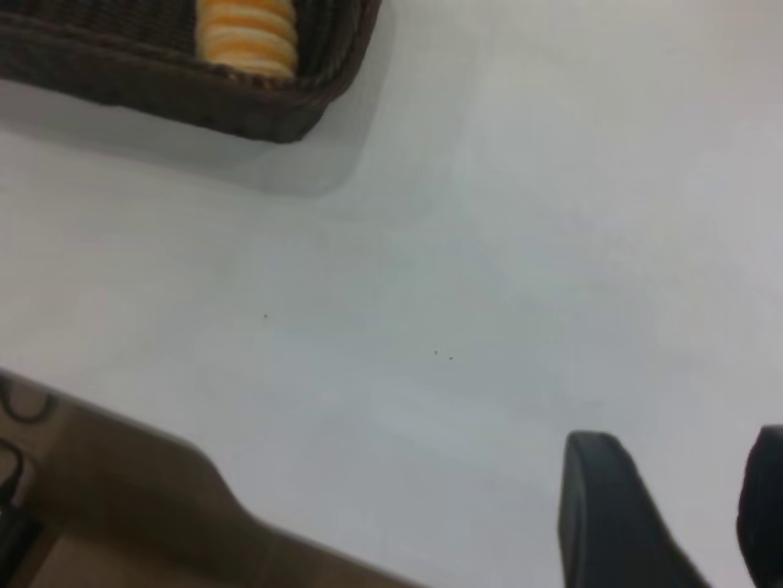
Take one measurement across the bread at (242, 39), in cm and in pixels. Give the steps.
Physical size ≈ 6.3 cm
Endpoints: (196, 39), (296, 39)
Size in pixels = 296 - 196 = 100 px
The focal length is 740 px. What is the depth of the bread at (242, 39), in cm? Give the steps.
Depth = focal length · physical size / size in pixels = 740 · 6.3 / 100 = 46.6 cm
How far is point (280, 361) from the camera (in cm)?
43.5
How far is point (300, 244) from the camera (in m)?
0.470
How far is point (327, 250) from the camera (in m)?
0.470
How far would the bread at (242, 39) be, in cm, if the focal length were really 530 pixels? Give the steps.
Depth = focal length · physical size / size in pixels = 530 · 6.3 / 100 = 33.4 cm
